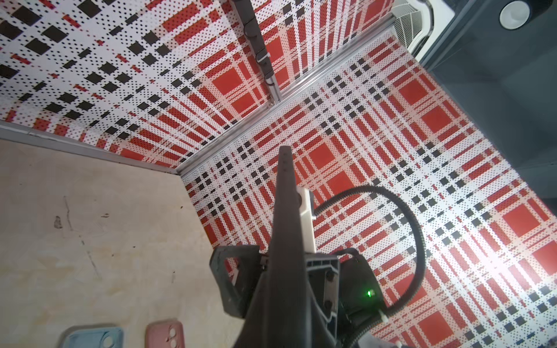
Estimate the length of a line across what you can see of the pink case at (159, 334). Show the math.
Real size ≈ 7.2 cm
Endpoints: (145, 334), (183, 334)
Apparent size = 183 − 145 = 38 px
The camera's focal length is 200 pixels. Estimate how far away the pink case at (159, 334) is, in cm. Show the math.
Depth = focal length × real size ÷ apparent size = 200 × 7.2 ÷ 38 = 37.9 cm
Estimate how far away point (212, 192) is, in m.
0.752
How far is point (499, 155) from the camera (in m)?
0.601
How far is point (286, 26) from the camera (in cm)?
49.4
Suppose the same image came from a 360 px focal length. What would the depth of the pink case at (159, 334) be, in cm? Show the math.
Depth = focal length × real size ÷ apparent size = 360 × 7.2 ÷ 38 = 68.2 cm
